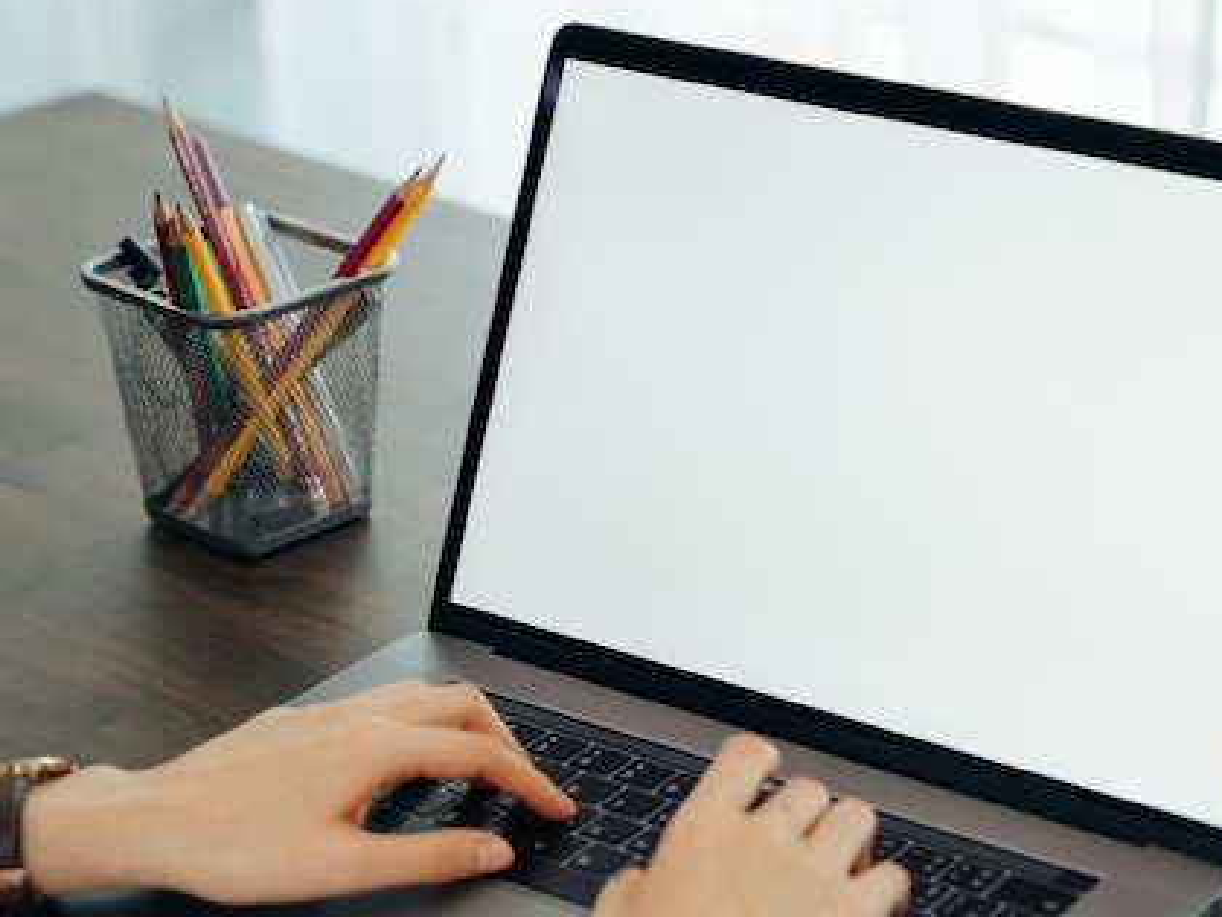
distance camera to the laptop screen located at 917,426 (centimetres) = 137
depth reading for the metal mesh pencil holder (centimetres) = 152
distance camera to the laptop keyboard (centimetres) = 135
